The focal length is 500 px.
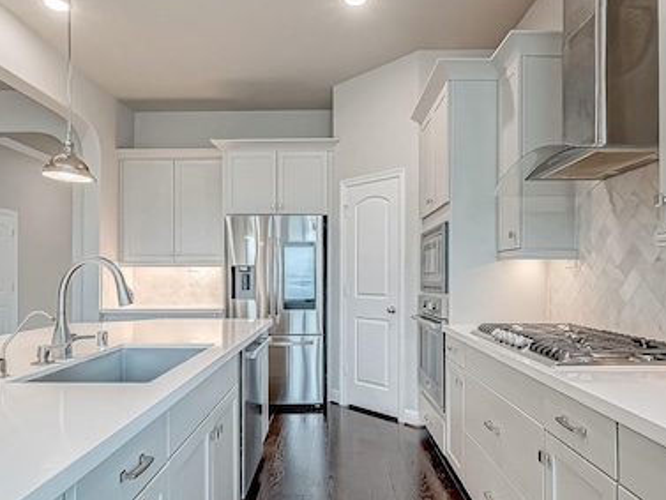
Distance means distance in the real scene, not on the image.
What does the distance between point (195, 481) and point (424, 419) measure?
251 centimetres

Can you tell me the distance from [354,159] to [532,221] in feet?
6.99

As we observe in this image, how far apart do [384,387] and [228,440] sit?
2.24 meters

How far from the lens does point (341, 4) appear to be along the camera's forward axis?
337cm

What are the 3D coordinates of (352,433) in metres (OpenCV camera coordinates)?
(0.14, 1.38, 3.67)

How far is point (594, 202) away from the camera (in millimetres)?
2518

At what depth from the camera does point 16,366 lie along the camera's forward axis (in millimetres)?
1584

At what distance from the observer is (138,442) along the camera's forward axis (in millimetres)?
1083

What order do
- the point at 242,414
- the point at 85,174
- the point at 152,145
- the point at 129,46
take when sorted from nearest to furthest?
the point at 242,414 < the point at 85,174 < the point at 129,46 < the point at 152,145

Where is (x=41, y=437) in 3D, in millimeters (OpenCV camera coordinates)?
(-530, 342, 885)

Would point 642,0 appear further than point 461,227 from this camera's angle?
No

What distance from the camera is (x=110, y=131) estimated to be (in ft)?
16.1

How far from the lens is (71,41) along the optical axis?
12.5 ft

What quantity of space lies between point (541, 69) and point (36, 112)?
171 inches

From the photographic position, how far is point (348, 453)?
10.7 ft

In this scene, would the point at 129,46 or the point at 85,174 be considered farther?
the point at 129,46

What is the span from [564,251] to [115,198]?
4172 millimetres

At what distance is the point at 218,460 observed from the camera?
186 cm

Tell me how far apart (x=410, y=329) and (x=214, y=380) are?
2.41 metres

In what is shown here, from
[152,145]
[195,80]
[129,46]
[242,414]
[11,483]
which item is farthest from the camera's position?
[152,145]

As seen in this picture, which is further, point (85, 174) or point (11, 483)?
point (85, 174)

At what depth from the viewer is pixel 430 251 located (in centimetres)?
345

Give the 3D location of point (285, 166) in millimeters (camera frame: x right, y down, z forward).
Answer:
(-452, -769, 4743)
